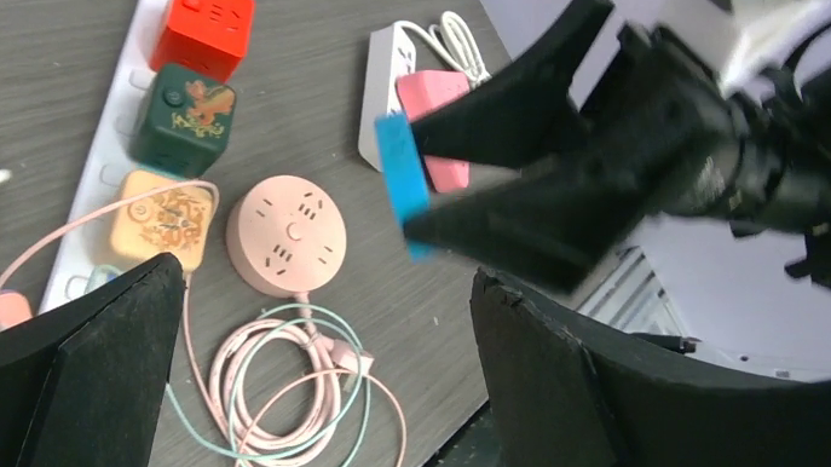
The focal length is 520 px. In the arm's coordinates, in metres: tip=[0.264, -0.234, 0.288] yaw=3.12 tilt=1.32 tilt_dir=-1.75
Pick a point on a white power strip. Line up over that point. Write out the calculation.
White power strip: at (390, 50)
Going straight down, the gripper lands at: (132, 368)
Error right in the image ≈ 0.202 m
Error up in the image ≈ 0.326 m
Image right, in the arm's axes = (cos(yaw), sin(yaw)) = (cos(3.12), sin(3.12)) = (-1.000, 0.022)
Image up, in the arm's axes = (-sin(yaw), cos(yaw)) = (-0.022, -1.000)
Move = error right × image right + error up × image up = 0.202 × (-1.000, 0.022) + 0.326 × (-0.022, -1.000) = (-0.209, -0.322) m
Target = tip + move = (0.264, -0.234) + (-0.209, -0.322) = (0.055, -0.556) m
Length of the move = √((-0.209)² + (-0.322)²) = 0.384 m
Lined up already (within 0.02 m)? 0.384 ≥ 0.02, so no
